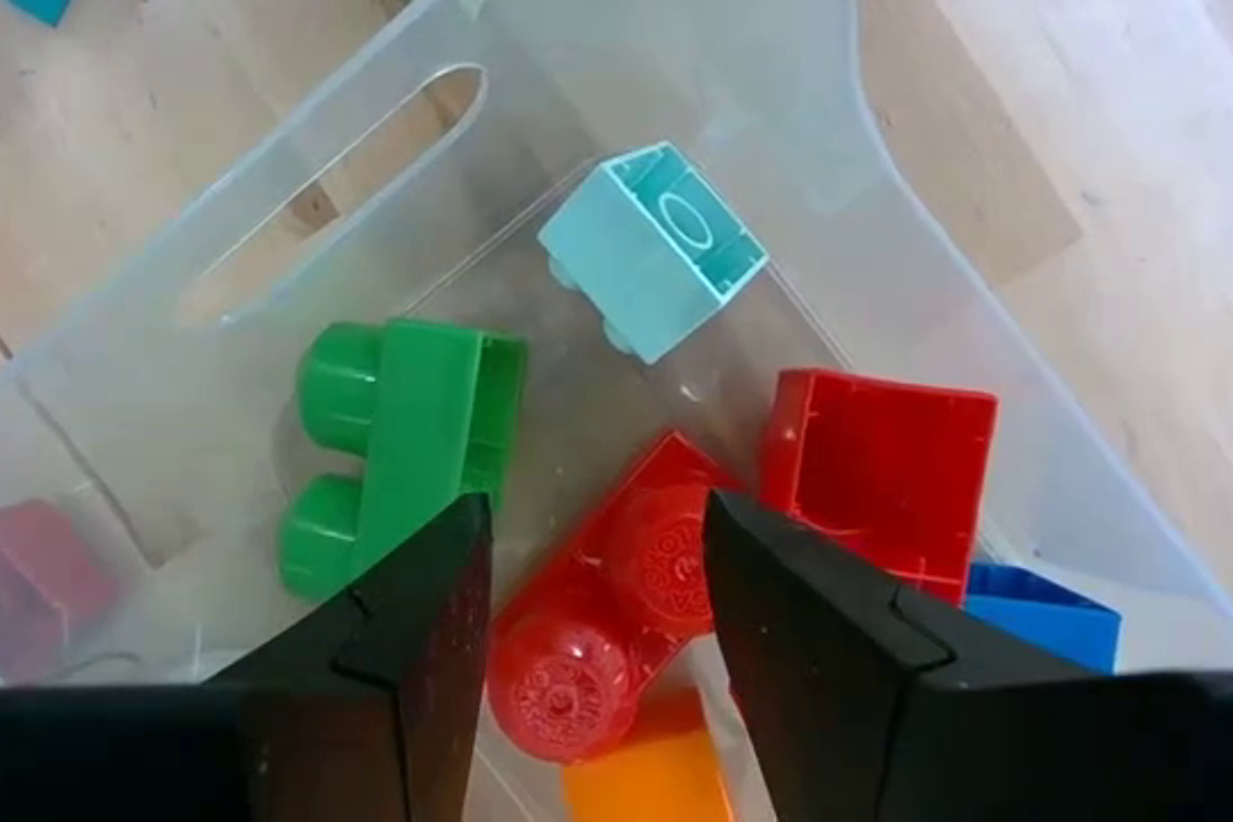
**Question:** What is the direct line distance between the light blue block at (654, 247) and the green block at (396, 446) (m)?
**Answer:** approximately 0.058 m

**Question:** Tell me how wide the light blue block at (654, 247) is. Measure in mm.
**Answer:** approximately 31 mm

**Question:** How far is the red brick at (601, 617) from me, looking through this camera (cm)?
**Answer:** approximately 13.3 cm

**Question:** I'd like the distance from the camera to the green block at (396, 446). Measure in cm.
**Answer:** approximately 13.7 cm

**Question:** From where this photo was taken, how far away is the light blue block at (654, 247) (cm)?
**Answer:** approximately 12.8 cm

